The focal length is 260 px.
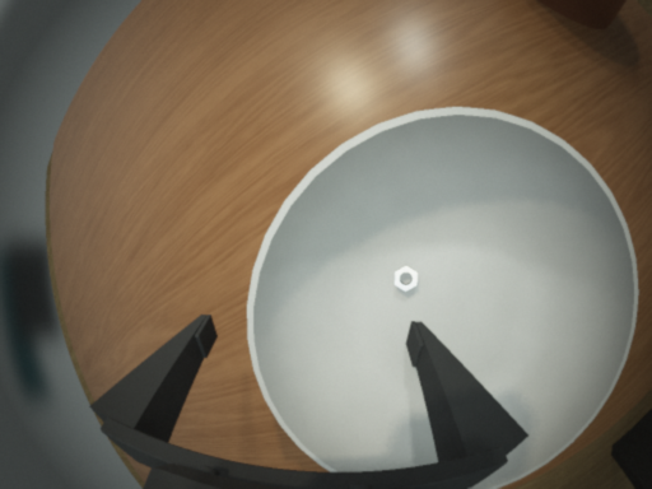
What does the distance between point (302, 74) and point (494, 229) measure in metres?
0.14

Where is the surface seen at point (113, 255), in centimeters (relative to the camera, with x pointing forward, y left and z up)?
(20.2, 21.7, -1.1)

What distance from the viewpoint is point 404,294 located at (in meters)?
0.11

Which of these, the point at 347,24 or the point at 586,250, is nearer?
the point at 586,250

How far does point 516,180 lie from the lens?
0.08m

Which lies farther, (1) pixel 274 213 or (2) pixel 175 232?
(2) pixel 175 232

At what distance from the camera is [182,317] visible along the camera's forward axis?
0.541 feet

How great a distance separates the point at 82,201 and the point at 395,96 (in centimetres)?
39.9

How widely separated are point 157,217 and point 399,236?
0.18 meters

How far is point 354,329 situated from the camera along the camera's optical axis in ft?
0.39

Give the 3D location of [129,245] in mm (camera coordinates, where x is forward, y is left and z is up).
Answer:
(190, 181, -1)

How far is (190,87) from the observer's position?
0.17 metres

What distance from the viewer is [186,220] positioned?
16.2 cm

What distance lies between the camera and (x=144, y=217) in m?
0.18

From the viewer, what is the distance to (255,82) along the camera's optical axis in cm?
14.6

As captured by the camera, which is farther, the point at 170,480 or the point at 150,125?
the point at 150,125

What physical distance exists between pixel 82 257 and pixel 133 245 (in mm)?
168

